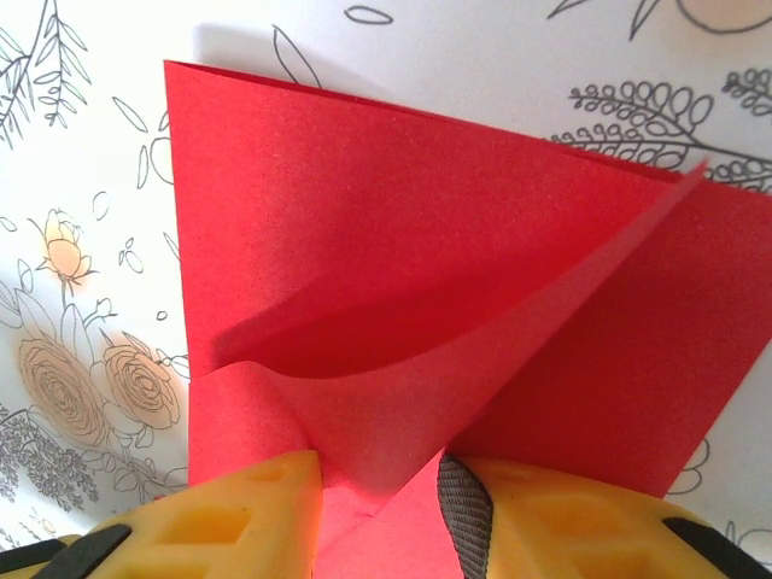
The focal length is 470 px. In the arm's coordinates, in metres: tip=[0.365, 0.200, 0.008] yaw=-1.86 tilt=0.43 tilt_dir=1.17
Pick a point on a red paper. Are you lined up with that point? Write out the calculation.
Red paper: at (384, 256)
Where the gripper would land: (395, 468)
Gap right in the picture ≈ -0.001 m
Gap up in the picture ≈ 0.045 m
Picture right, in the arm's axes = (cos(yaw), sin(yaw)) = (cos(-1.86), sin(-1.86)) = (-0.285, -0.958)
Picture up, in the arm's axes = (-sin(yaw), cos(yaw)) = (0.958, -0.285)
Move = gap right × picture right + gap up × picture up = -0.001 × (-0.285, -0.958) + 0.045 × (0.958, -0.285) = (0.043, -0.012) m
Target = tip + move = (0.365, 0.200) + (0.043, -0.012) = (0.408, 0.188) m
Distance to move = √(0.043² + (-0.012)²) = 0.045 m
Lined up (within 0.02 m)? 0.045 ≥ 0.02, so no
